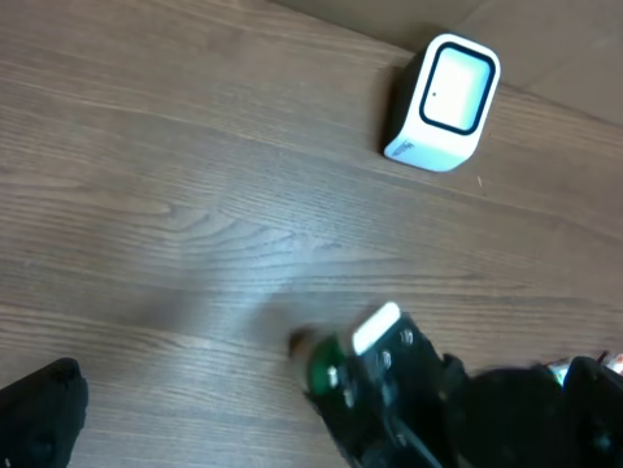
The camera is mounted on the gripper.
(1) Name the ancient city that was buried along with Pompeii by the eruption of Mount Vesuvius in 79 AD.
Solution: Herculaneum
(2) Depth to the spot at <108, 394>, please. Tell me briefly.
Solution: The depth is 38.6 centimeters.
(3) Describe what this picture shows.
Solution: A black robotic gripper reaches over a brown wood-grain surface, with a small white device with a square, dark-rimmed face near the top right.
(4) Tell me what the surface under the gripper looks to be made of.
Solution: Wood or wood-look laminate
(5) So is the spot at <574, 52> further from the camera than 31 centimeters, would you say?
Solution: yes
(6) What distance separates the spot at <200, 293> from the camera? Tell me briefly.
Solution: About 42.2 centimeters from the camera.
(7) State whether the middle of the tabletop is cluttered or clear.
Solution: The middle of the tabletop is clear.
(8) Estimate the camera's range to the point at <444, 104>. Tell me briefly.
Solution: Maybe 44.9 centimeters.
